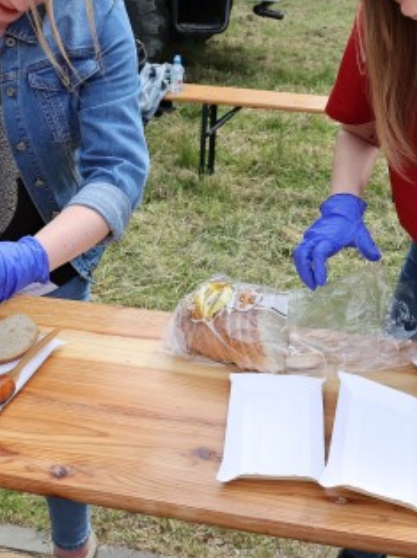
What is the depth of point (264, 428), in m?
1.28
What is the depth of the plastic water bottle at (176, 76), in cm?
459.0
